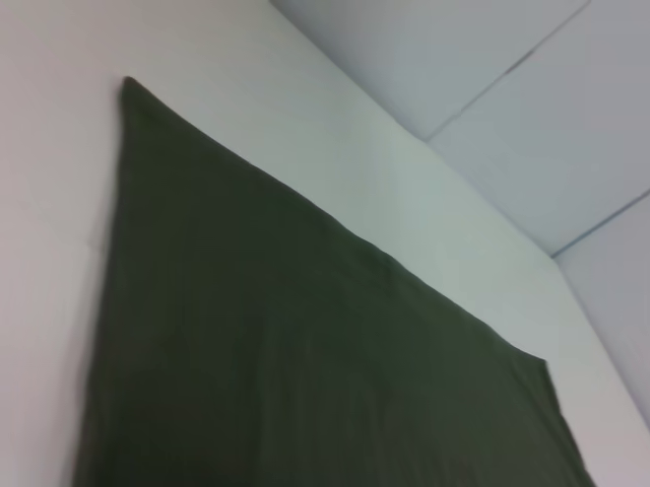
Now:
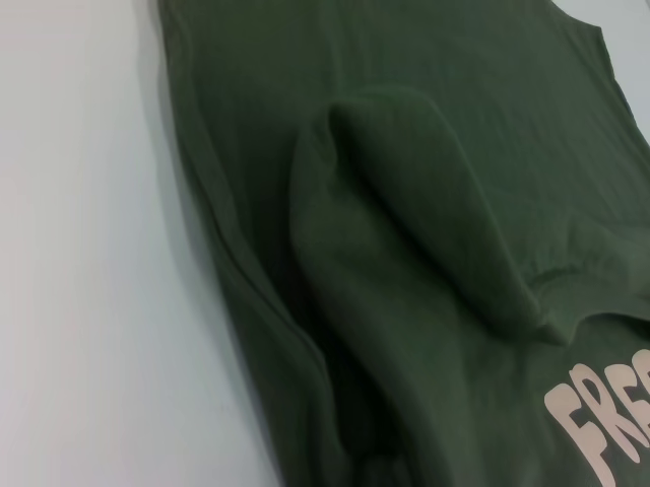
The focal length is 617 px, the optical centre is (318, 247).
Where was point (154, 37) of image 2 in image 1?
[70, 412]
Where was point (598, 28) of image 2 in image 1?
[543, 361]
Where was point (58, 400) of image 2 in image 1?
out of view
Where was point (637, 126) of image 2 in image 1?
[581, 467]
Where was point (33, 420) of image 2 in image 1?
out of view
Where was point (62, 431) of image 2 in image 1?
out of view
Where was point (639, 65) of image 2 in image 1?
[583, 393]
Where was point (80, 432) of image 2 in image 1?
out of view
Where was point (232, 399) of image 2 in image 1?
out of view
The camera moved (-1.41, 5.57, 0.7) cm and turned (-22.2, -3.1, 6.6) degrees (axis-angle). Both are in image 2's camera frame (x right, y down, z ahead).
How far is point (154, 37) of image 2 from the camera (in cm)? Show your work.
Match in image 1: (70, 412)
Lens distortion: small
Without the rotation = (70, 412) rotated by (22.2, 3.1, -6.6) degrees = (122, 193)
Disparity in y = 193 - 37 = 156 px
Pixels from centre = 193 - 247 = -54 px
Depth = (focal length * move down - pixels from centre * move ahead) / disparity = (617 * 5.57 - (-54) * 0.7) / 156 = (3436.69 - (-37.8)) / 156 = 3474.49 / 156 = 22.3 cm
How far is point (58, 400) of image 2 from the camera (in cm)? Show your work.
Match in image 1: out of view, so can't triangulate
Depth: about 15.2 cm
